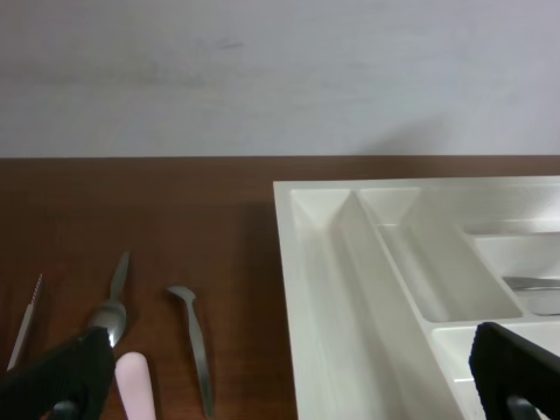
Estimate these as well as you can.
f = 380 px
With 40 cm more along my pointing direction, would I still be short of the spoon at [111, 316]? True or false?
false
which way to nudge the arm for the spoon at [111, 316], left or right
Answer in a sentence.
With the gripper as reference, the spoon at [111, 316] sits to the left.
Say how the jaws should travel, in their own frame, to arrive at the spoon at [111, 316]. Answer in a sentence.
The gripper should go 14.9 cm left, 14.0 cm down and 16.6 cm forward.
